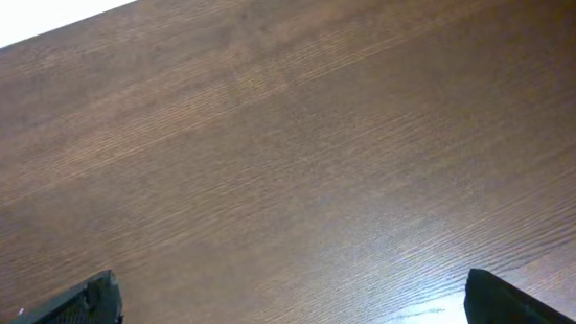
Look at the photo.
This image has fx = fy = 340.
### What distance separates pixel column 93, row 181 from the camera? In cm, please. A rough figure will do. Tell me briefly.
The distance from the camera to pixel column 93, row 181 is 33 cm.

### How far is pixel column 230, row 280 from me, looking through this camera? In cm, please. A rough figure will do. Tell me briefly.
From the viewpoint of this photo, pixel column 230, row 280 is 33 cm away.

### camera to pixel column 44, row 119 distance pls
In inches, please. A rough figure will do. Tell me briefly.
From the viewpoint of this photo, pixel column 44, row 119 is 13 in away.

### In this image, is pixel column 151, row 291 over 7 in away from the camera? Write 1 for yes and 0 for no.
1

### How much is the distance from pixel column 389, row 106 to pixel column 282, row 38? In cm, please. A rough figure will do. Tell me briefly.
Pixel column 282, row 38 lies at a distance from pixel column 389, row 106 of about 14 cm.

